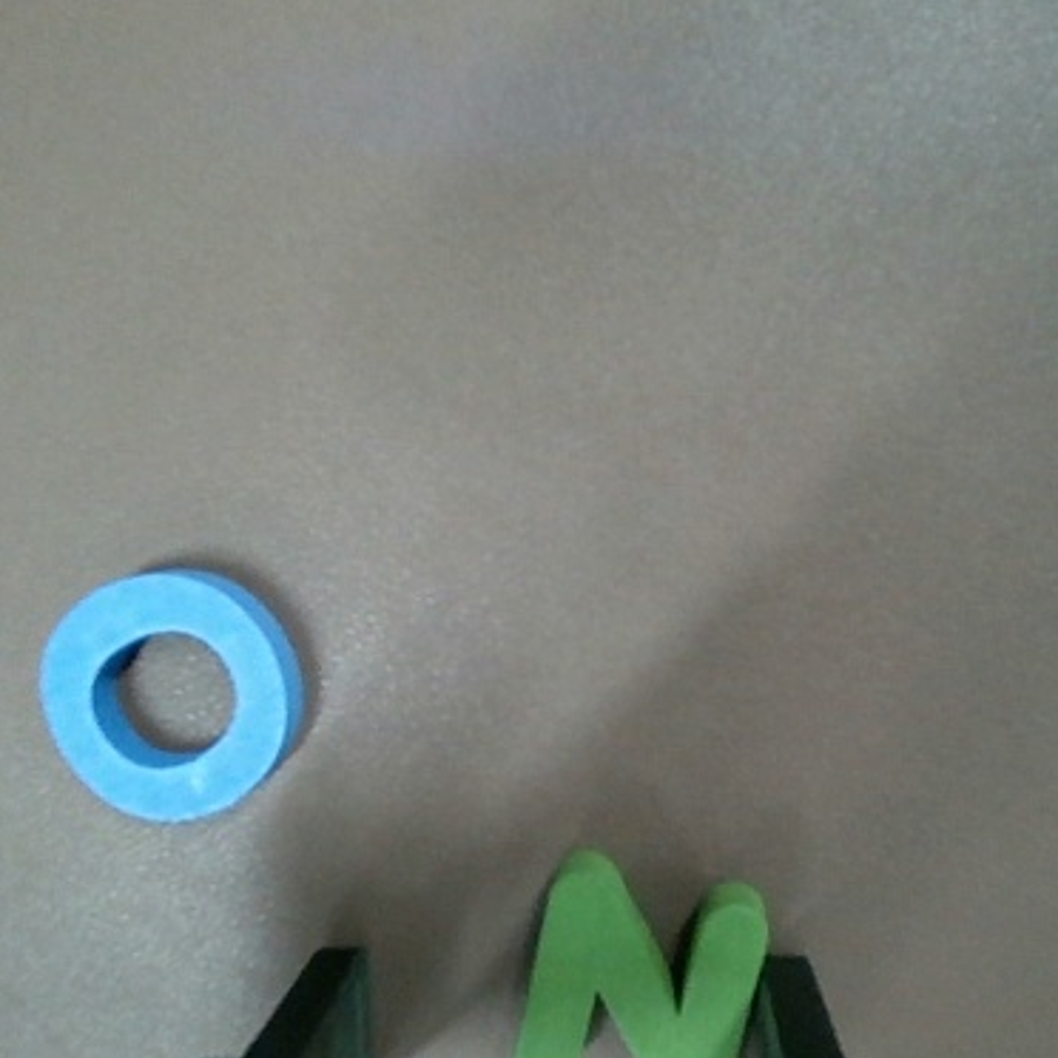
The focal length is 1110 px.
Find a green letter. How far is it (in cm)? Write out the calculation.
Location: (595, 954)
Edge pixels: (536, 964), (749, 1012)
Apparent span = √((749 − 536)² + (1012 − 964)²) = 218 px
Actual span ≈ 2.9 cm
Distance from the camera = focal length × actual span / apparent span = 1110 × 2.9 / 218 = 14.8 cm
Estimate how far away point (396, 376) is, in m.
0.142
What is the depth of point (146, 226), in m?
0.140
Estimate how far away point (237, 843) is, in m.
0.151
